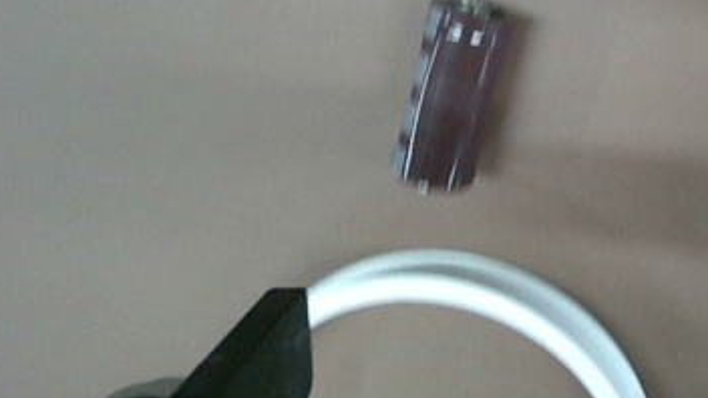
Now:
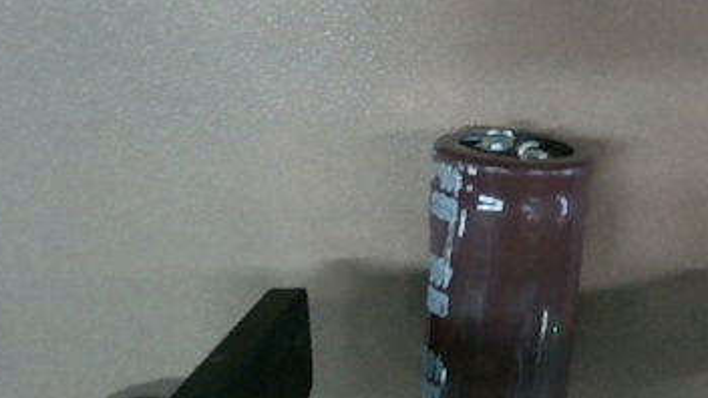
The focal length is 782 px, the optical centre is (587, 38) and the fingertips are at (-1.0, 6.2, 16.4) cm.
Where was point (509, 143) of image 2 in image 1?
[471, 8]
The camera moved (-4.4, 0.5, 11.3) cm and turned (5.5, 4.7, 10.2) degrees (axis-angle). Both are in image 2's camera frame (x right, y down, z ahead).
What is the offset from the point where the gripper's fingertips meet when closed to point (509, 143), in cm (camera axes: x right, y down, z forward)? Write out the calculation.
Same point in image 1: (471, 8)
Lens distortion: small
With the camera's turn undone = (471, 8) rotated by (-5.5, -4.7, -10.2) degrees = (408, 110)
Shift in x = 408 - 509 = -101 px
Pixels from centre = 408 - 587 = -179 px
Depth = (focal length * move right - pixels from centre * move ahead) / shift = (782 * (-4.4) - (-179) * 11.3) / (-101) = (-3440.8 - (-2022.7)) / (-101) = -1418.1 / (-101) = 14.0 cm
Right of the camera = (x - centre x) * depth / focal length = (509 - 587) * 14.0 / 782 = -1.4 cm
Down from the camera = (y - centre y) * depth / focal length = (143 - 38) * 14.0 / 782 = 1.9 cm
From the fingertips = (right, down, depth) - fingertips = (-1.4, 1.9, 14.0) - (-1.0, 6.2, 16.4) = (-0.4, -4.3, -2.4) cm
If I closed now, would that point be between the fingertips? no
